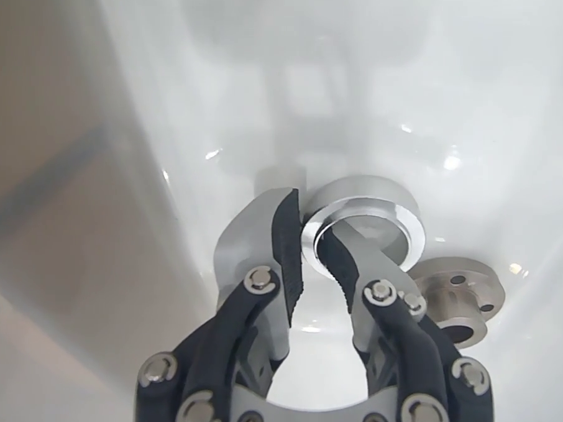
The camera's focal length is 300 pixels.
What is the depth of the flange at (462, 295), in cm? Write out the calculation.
True size ~ 4.0 cm
Edges: (445, 257), (482, 338)
Size in the image = sqrt((482 - 445)**2 + (338 - 257)**2) = 89 px
Distance = focal length * true size / size in the image = 300 * 4.0 / 89 = 13.5 cm
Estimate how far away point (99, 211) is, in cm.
9.2
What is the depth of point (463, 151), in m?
0.097
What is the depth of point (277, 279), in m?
0.086
